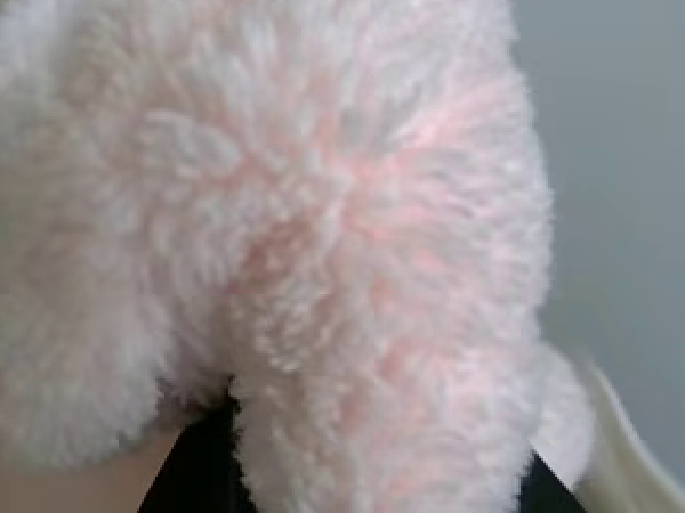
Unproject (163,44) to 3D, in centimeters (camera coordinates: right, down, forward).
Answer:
(-1.5, -1.7, 7.3)

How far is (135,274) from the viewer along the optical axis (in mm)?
69

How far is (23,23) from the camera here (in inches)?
3.04

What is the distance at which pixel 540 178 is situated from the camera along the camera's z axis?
0.077m

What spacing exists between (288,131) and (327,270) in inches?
0.45

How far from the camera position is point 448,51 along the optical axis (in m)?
0.076

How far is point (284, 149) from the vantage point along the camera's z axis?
68 mm

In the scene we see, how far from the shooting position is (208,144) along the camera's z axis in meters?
0.068

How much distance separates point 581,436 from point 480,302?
0.176 ft

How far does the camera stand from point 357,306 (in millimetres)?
65

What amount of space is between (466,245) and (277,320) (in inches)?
0.62

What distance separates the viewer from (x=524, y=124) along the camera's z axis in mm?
79

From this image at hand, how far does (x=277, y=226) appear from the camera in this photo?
6.8cm

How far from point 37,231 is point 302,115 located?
2.4 cm

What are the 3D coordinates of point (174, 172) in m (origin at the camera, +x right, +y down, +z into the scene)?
(-0.013, -0.007, 0.069)

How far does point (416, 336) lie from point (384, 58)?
0.91 inches

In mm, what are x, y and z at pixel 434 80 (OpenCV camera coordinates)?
(7, -14, 74)

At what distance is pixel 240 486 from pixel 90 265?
0.021m
